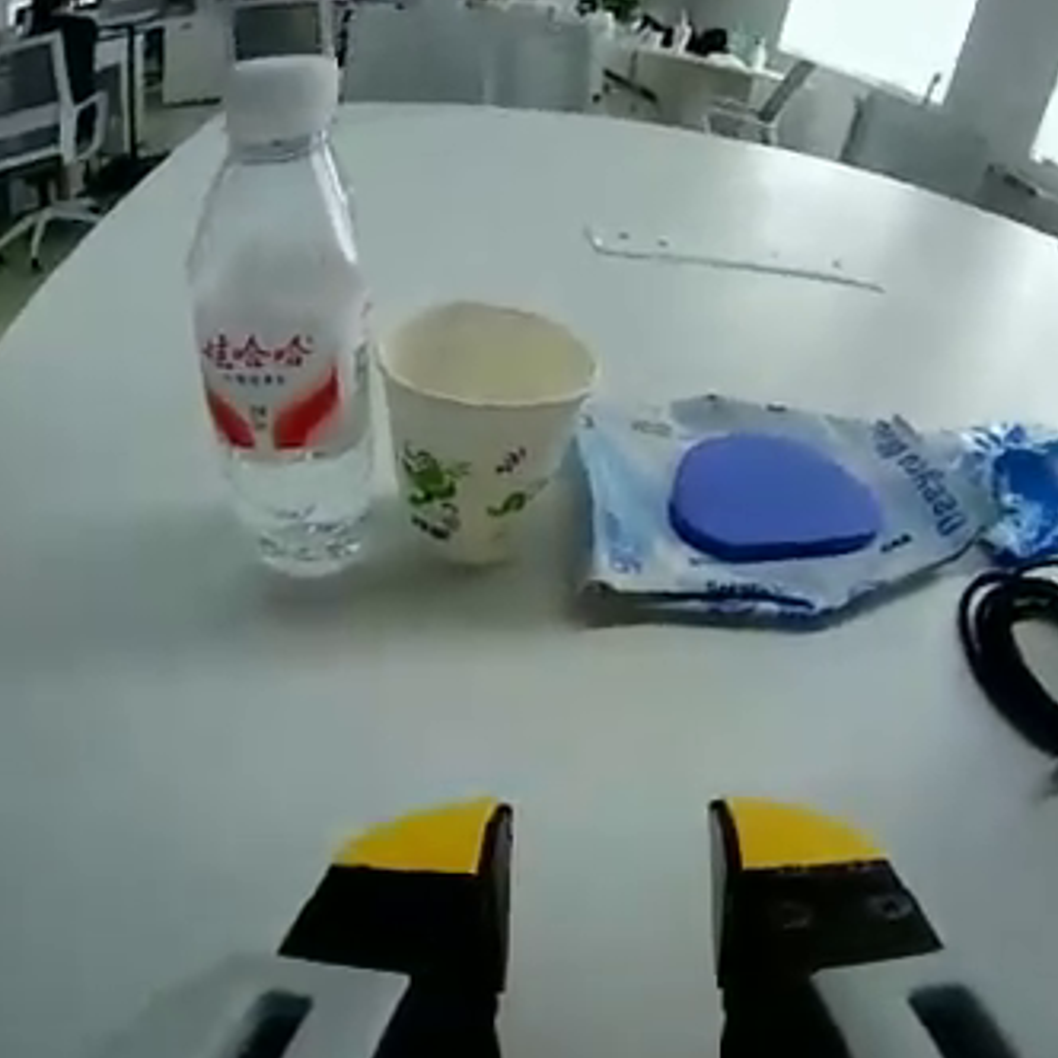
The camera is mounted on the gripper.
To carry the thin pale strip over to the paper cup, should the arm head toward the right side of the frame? No
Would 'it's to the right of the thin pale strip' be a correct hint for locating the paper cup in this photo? No
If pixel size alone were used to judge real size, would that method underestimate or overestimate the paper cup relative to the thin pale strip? Overestimate
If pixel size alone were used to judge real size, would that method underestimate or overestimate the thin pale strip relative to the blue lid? Underestimate
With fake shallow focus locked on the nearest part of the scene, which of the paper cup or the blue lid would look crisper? The paper cup
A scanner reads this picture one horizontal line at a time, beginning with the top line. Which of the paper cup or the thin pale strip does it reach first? The thin pale strip
